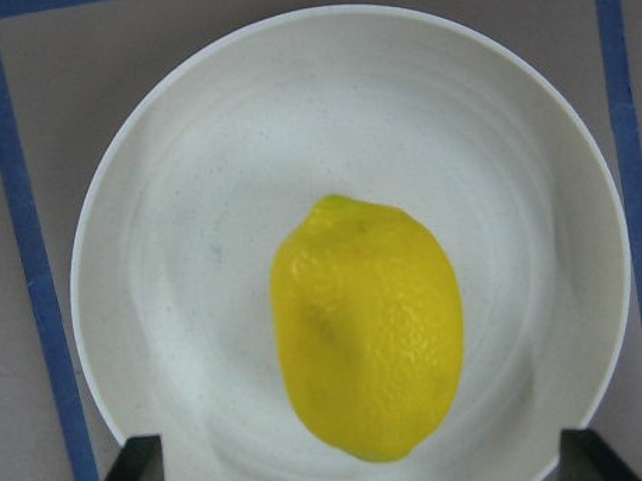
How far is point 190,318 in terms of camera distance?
0.814 ft

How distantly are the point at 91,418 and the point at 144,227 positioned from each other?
0.082 metres

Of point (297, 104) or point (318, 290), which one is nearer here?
point (318, 290)

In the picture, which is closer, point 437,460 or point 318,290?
point 318,290

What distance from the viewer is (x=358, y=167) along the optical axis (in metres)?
0.244

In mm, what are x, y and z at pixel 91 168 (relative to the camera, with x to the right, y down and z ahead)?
(-86, -27, 242)

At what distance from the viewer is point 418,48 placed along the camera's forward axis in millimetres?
229

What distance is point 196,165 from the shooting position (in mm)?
238

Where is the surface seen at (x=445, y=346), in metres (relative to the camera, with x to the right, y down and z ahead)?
(0.038, 0.032, 0.198)

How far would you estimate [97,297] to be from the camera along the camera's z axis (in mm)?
229

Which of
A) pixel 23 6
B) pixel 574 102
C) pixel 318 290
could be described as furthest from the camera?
pixel 574 102

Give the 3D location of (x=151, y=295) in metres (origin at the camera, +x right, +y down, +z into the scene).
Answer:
(-0.064, 0.021, 0.244)

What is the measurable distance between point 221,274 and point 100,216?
51mm

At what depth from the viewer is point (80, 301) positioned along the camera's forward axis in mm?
222

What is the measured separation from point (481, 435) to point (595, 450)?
13.0 centimetres

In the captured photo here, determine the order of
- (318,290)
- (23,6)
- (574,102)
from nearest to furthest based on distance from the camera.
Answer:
1. (318,290)
2. (23,6)
3. (574,102)

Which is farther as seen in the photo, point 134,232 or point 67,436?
point 67,436

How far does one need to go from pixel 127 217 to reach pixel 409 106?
0.111 meters

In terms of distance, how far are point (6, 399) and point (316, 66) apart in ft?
0.574

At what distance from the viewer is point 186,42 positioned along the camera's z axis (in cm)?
23.7

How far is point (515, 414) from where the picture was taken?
0.257m

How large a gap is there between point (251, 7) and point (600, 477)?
0.620ft

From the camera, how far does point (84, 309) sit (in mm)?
224
